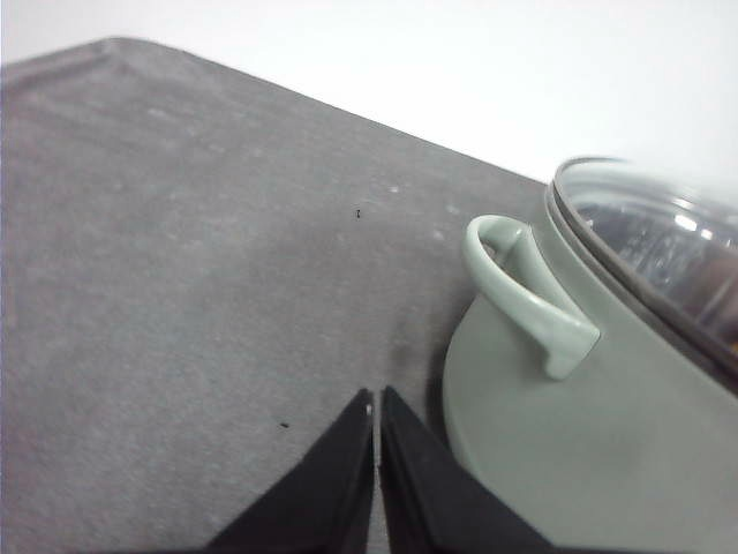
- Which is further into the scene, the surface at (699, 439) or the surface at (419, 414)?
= surface at (419, 414)
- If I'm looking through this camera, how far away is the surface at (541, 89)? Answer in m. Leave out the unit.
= 0.678
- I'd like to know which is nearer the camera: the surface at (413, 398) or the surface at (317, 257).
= surface at (413, 398)
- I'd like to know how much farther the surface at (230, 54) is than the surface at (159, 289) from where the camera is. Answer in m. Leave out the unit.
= 0.374
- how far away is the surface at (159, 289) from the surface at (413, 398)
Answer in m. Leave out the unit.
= 0.163
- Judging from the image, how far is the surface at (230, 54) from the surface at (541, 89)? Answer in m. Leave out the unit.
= 0.406
